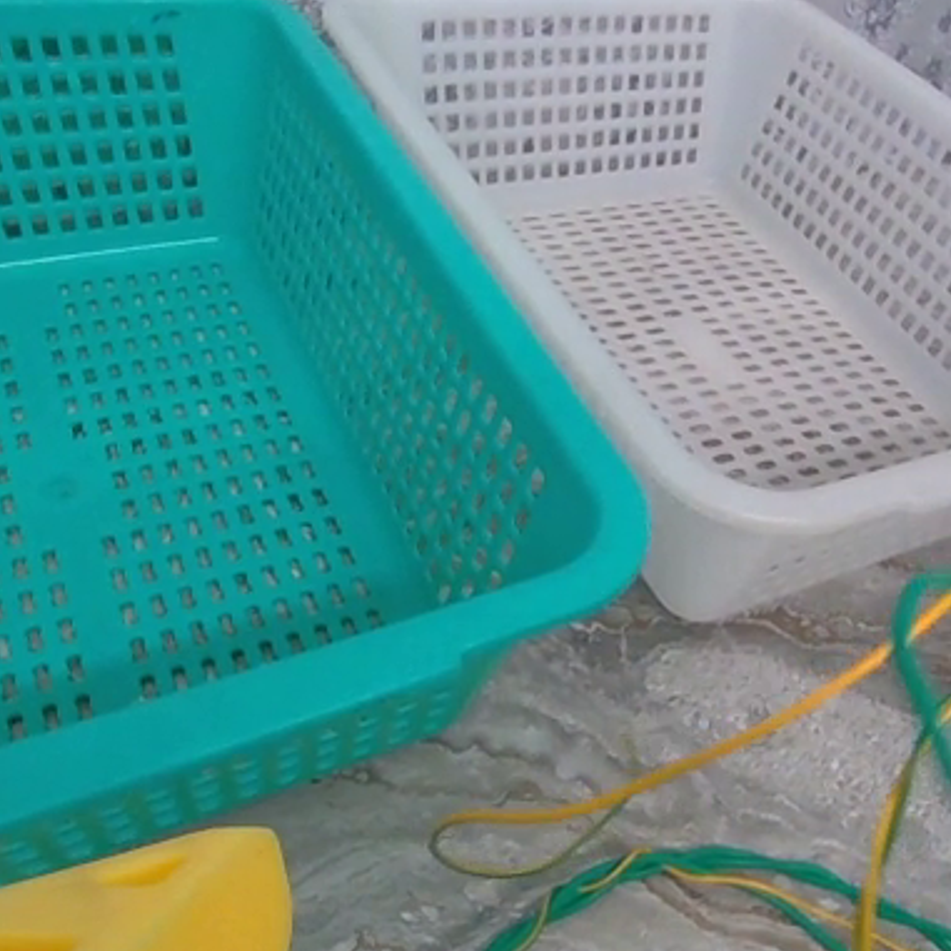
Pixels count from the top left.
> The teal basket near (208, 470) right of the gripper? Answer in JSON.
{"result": false}
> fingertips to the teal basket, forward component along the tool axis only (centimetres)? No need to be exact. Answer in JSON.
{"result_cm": 26}
